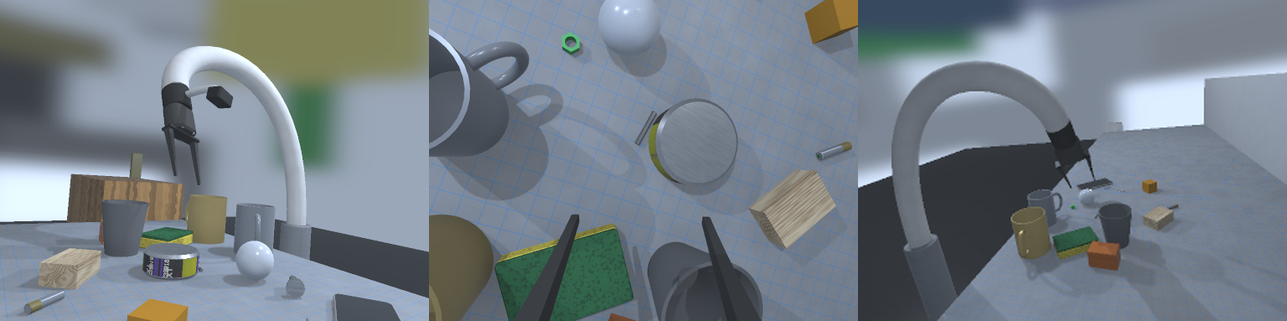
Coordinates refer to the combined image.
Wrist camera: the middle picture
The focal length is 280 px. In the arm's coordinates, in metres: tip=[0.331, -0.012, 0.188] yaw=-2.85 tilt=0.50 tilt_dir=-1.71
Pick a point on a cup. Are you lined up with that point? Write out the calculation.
Cup: pixel (695, 288)
Going straight down, the gripper lands at: (611, 189)
Gap right in the picture ≈ 0.089 m
Gap up in the picture ≈ -0.103 m
Picture right, in the arm's axes = (cos(yaw), sin(yaw)) = (cos(-2.85), sin(-2.85)) = (-0.958, -0.287)
Picture up, in the arm's axes = (-sin(yaw), cos(yaw)) = (0.287, -0.958)
Move = gap right × picture right + gap up × picture up = 0.089 × (-0.958, -0.287) + (-0.103) × (0.287, -0.958) = (-0.115, 0.073) m
Target = tip + move = (0.331, -0.012) + (-0.115, 0.073) = (0.216, 0.061) m
Length of the move = √((-0.115)² + 0.073²) = 0.136 m
Lined up (within 0.02 m)? 0.136 ≥ 0.02, so no
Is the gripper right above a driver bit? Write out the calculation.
Driver bit: pixel (646, 128)
Going straight down, the gripper lands at: (611, 189)
Gap right in the picture ≈ 0.033 m
Gap up in the picture ≈ 0.062 m
Picture right, in the arm's axes = (cos(yaw), sin(yaw)) = (cos(-2.85), sin(-2.85)) = (-0.958, -0.287)
Picture up, in the arm's axes = (-sin(yaw), cos(yaw)) = (0.287, -0.958)
Move = gap right × picture right + gap up × picture up = 0.033 × (-0.958, -0.287) + 0.062 × (0.287, -0.958) = (-0.014, -0.069) m
Target = tip + move = (0.331, -0.012) + (-0.014, -0.069) = (0.317, -0.081) m
Length of the move = √((-0.014)² + (-0.069)²) = 0.070 m
Lined up (within 0.02 m)? 0.070 ≥ 0.02, so no
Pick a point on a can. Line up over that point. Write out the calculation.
Can: pixel (693, 142)
Going straight down, the gripper lands at: (611, 189)
Gap right in the picture ≈ 0.073 m
Gap up in the picture ≈ 0.047 m
Picture right, in the arm's axes = (cos(yaw), sin(yaw)) = (cos(-2.85), sin(-2.85)) = (-0.958, -0.287)
Picture up, in the arm's axes = (-sin(yaw), cos(yaw)) = (0.287, -0.958)
Move = gap right × picture right + gap up × picture up = 0.073 × (-0.958, -0.287) + 0.047 × (0.287, -0.958) = (-0.056, -0.066) m
Target = tip + move = (0.331, -0.012) + (-0.056, -0.066) = (0.275, -0.078) m
Length of the move = √((-0.056)² + (-0.066)²) = 0.087 m
Lined up before moving (within 0.02 m)? 0.087 ≥ 0.02, so no
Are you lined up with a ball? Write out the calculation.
Ball: pixel (629, 26)
Going straight down, the gripper lands at: (611, 189)
Gap right in the picture ≈ 0.007 m
Gap up in the picture ≈ 0.140 m
Picture right, in the arm's axes = (cos(yaw), sin(yaw)) = (cos(-2.85), sin(-2.85)) = (-0.958, -0.287)
Picture up, in the arm's axes = (-sin(yaw), cos(yaw)) = (0.287, -0.958)
Move = gap right × picture right + gap up × picture up = 0.007 × (-0.958, -0.287) + 0.140 × (0.287, -0.958) = (0.033, -0.136) m
Target = tip + move = (0.331, -0.012) + (0.033, -0.136) = (0.364, -0.148) m
Length of the move = √(0.033² + (-0.136)²) = 0.140 m
Lined up (within 0.02 m)? 0.140 ≥ 0.02, so no
